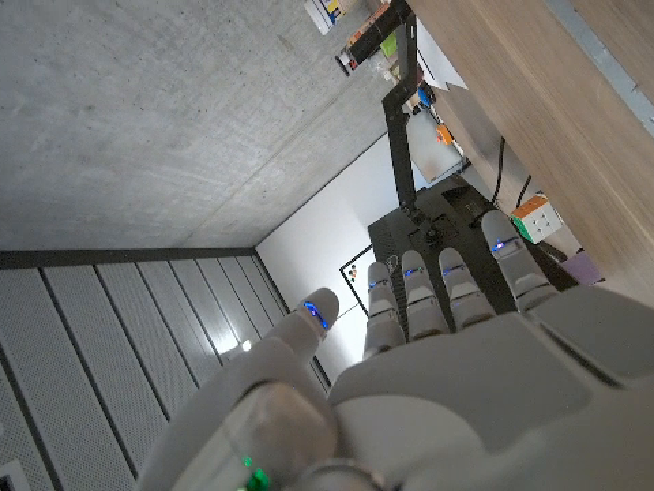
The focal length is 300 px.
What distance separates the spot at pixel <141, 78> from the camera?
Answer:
1032 mm
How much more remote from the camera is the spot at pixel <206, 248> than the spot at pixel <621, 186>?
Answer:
1917 mm
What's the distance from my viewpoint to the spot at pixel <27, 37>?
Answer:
824 mm
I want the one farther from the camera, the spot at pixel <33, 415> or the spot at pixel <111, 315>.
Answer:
The spot at pixel <111, 315>
